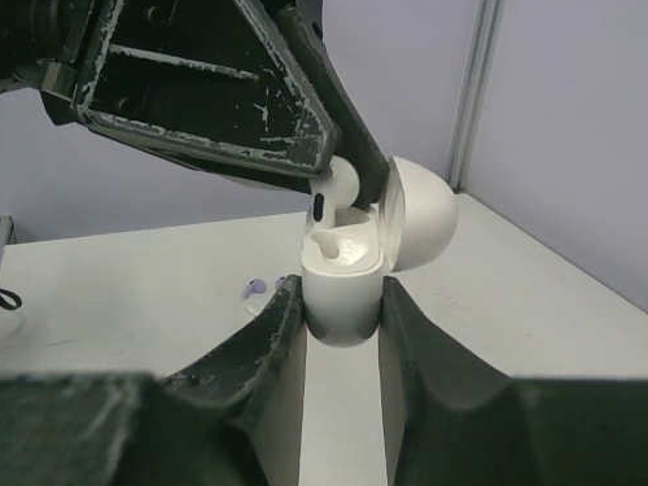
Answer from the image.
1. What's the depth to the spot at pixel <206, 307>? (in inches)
21.6
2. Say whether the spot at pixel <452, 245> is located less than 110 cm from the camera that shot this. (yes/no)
yes
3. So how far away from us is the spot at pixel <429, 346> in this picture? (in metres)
0.093
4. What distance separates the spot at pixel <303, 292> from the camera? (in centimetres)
12.9
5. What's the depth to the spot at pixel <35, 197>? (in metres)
0.689
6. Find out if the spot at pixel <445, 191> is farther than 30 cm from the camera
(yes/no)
no
